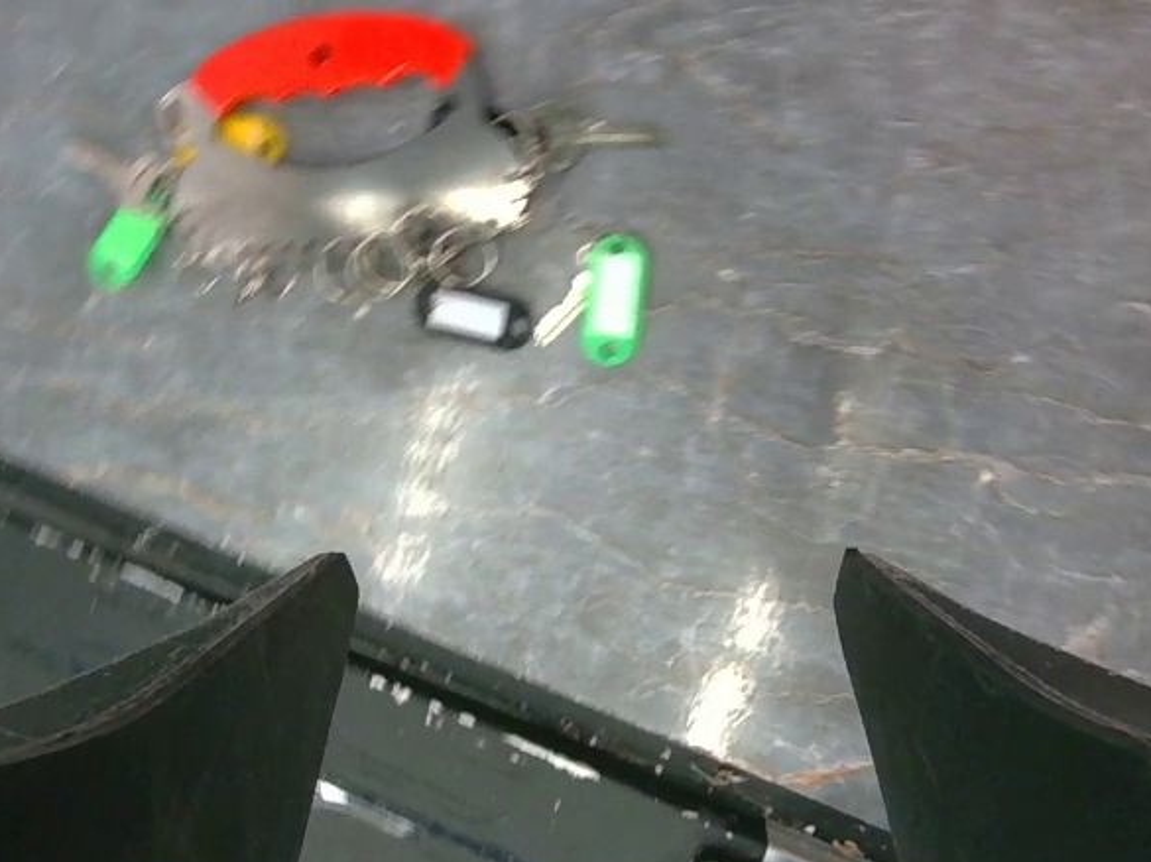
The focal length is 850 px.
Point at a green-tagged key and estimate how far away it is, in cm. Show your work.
Position in the image: (616, 260)
Opposite edges: (609, 365), (620, 234)
Size in the image = √((620 − 609)² + (365 − 234)²) = 131 px
True size ≈ 5.0 cm
Distance = focal length × true size / size in the image = 850 × 5.0 / 131 = 32.4 cm
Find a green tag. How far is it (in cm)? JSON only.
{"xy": [124, 246], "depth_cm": 35.4}
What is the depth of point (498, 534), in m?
0.357
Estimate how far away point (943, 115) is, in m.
0.297
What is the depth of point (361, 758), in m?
0.389
